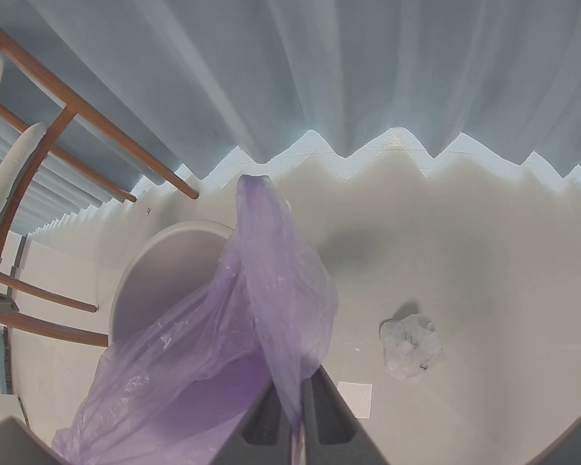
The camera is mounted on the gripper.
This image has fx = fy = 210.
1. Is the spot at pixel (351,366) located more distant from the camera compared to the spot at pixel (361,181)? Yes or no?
No.
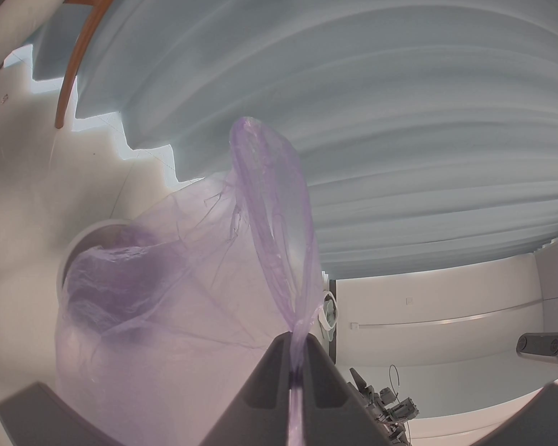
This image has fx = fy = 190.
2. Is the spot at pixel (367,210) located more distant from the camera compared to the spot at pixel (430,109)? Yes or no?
Yes.
